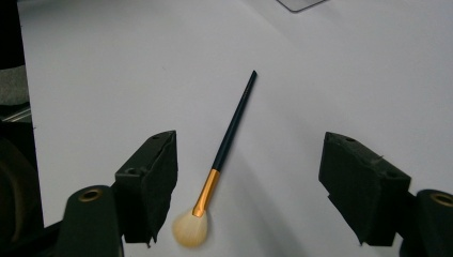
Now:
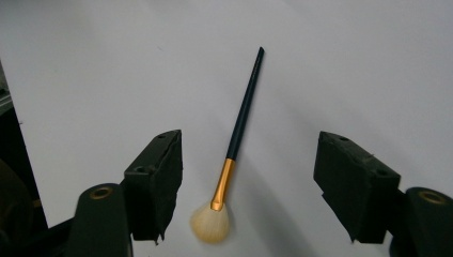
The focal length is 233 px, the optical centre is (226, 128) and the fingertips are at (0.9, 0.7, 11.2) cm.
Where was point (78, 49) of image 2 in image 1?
[94, 65]
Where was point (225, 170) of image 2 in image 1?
[209, 180]
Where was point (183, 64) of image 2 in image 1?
[183, 82]
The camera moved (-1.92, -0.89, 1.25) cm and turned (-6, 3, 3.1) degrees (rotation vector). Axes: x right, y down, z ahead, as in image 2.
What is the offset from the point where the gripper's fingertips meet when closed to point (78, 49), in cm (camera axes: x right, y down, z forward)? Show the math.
Same point in image 1: (94, 65)
Lens distortion: small
Corrected for the turn = (94, 65) rotated by (6, -3, -3.1) degrees = (68, 44)
Shift in x = 68 - 78 = -10 px
Pixels from centre = 68 - 226 = -158 px
Depth = (focal length * move right - pixels from centre * move ahead) / shift = (233 * (-1.92) - (-158) * 1.25) / (-10) = (-447.36 - (-197.5)) / (-10) = -249.86 / (-10) = 25.0 cm
Right of the camera ~ -16.1 cm
Down from the camera ~ -8.5 cm
Offset = (right, down, depth) - fingertips = (-16.1, -8.5, 25.0) - (0.9, 0.7, 11.2) = (-17.0, -9.2, 13.8) cm
Between the fingers? no
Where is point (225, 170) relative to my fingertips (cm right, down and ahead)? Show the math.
Same point in image 1: (209, 180)
Lens distortion: small
Corrected for the turn = (209, 180) rotated by (6, -3, -3.1) degrees = (199, 156)
Shift in x = 199 - 225 = -26 px
Pixels from centre = 199 - 226 = -27 px
Depth = (focal length * move right - pixels from centre * move ahead) / shift = (233 * (-1.92) - (-27) * 1.25) / (-26) = (-447.36 - (-33.75)) / (-26) = -413.61 / (-26) = 15.9 cm
Right of the camera = (x - centre x) * depth / focal length = (225 - 226) * 15.9 / 233 = -0.1 cm
Down from the camera = (y - centre y) * depth / focal length = (170 - 128) * 15.9 / 233 = 2.9 cm
Offset = (right, down, depth) - fingertips = (-0.1, 2.9, 15.9) - (0.9, 0.7, 11.2) = (-1.0, 2.2, 4.7) cm
Between the fingers? no
